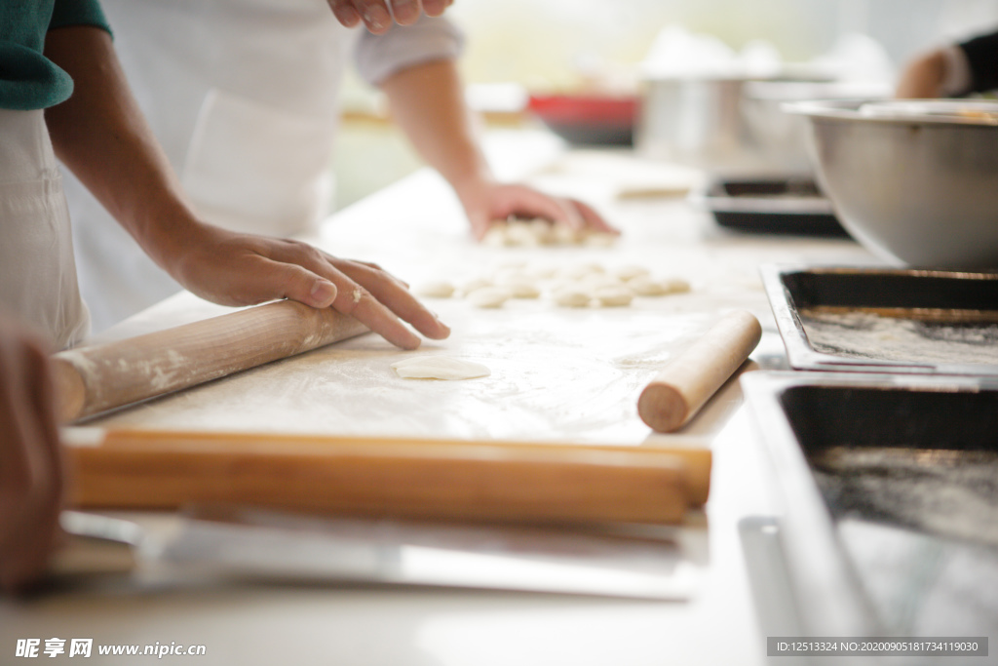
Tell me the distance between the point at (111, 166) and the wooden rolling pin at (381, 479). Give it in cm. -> Approximately 40.9 cm.
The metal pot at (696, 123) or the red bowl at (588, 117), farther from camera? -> I'd go with the red bowl.
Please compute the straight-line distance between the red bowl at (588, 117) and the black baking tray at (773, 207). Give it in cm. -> Straight line: 86.4 cm.
